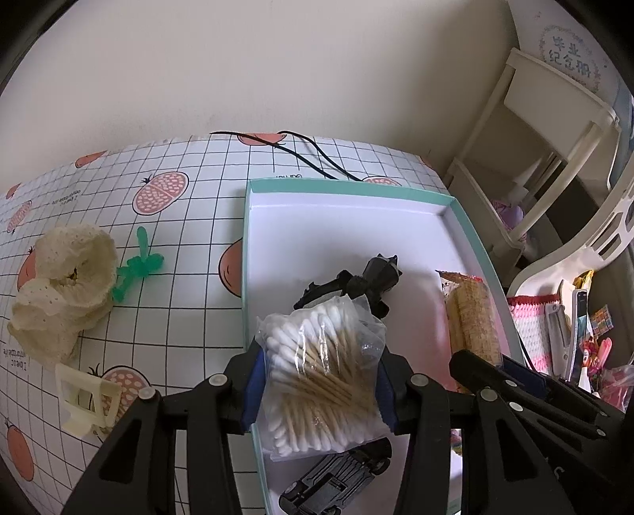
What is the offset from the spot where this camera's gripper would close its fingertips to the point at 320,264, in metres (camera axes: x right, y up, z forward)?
(0.003, 0.037, 0.083)

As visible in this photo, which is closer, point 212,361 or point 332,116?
point 212,361

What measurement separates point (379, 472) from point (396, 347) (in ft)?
0.340

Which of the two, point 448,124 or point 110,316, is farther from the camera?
point 448,124

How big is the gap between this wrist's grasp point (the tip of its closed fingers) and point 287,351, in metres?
0.031

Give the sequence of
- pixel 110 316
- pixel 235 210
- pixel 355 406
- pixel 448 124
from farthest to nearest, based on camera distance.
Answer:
pixel 448 124, pixel 235 210, pixel 110 316, pixel 355 406

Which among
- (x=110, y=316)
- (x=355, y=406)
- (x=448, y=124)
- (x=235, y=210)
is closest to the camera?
(x=355, y=406)

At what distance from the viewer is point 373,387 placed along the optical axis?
0.101 meters

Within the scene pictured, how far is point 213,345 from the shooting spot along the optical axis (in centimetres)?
15.3

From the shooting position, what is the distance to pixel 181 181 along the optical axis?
0.229 m

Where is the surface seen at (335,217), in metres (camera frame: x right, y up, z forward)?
(0.018, 0.050, 0.242)

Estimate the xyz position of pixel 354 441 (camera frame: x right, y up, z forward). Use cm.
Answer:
(1.8, -8.3, 9.3)

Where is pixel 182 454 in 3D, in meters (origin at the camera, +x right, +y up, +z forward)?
(-0.091, -0.127, 0.108)

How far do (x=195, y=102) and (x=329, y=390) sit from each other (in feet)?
1.180

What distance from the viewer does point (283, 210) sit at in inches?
9.25

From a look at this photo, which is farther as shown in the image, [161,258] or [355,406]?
[161,258]

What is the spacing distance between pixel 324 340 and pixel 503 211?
0.476m

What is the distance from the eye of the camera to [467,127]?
314mm

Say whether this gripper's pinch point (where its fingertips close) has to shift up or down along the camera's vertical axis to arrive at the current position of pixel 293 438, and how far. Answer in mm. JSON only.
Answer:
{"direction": "down", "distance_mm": 43}

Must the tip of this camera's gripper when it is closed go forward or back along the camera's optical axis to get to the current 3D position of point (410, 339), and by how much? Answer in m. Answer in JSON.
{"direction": "forward", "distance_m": 0.061}

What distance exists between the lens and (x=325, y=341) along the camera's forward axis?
107mm

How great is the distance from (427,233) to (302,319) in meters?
0.212

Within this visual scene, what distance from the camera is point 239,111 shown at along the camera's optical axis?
275 mm

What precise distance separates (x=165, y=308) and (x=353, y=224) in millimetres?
191

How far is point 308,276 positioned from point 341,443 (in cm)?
13.7

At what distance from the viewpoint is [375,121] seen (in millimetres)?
314

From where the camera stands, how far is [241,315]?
17.3 centimetres
